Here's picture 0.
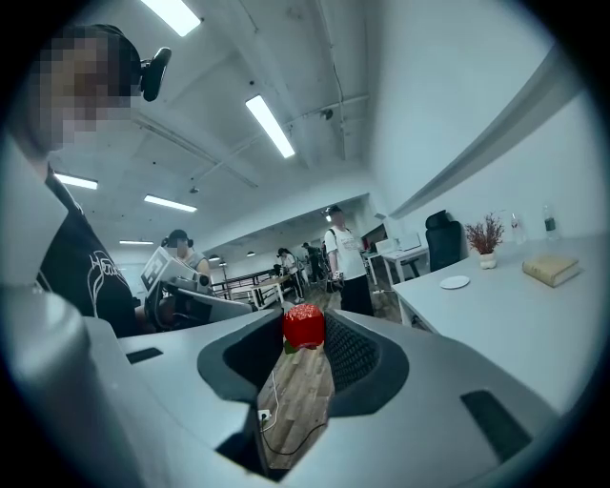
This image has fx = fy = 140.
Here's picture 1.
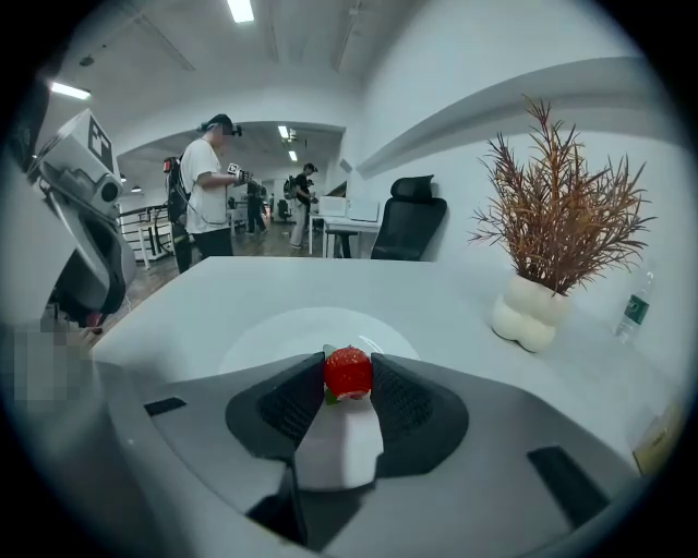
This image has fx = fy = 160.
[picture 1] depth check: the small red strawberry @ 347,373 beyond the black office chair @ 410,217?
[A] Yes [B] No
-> B
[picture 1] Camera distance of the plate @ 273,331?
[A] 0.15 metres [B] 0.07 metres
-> A
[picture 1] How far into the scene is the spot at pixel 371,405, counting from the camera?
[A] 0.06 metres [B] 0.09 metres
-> B
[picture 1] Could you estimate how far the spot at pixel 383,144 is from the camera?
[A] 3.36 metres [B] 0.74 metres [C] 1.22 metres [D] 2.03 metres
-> C
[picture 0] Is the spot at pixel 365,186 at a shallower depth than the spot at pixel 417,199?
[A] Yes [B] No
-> B
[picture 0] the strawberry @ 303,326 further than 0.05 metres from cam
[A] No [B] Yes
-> B
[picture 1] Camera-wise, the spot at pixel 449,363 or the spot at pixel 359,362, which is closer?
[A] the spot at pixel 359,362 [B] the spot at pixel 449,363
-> A
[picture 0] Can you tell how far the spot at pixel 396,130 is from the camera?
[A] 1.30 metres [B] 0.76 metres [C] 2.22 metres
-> A
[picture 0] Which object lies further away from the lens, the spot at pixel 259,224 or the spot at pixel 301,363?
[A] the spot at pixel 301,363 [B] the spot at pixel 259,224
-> B
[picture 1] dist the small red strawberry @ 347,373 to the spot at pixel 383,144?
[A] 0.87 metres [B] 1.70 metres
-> B
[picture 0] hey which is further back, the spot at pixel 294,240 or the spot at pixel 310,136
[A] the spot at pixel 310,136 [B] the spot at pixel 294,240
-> B
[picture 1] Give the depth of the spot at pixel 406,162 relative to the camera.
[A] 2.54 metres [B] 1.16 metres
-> B
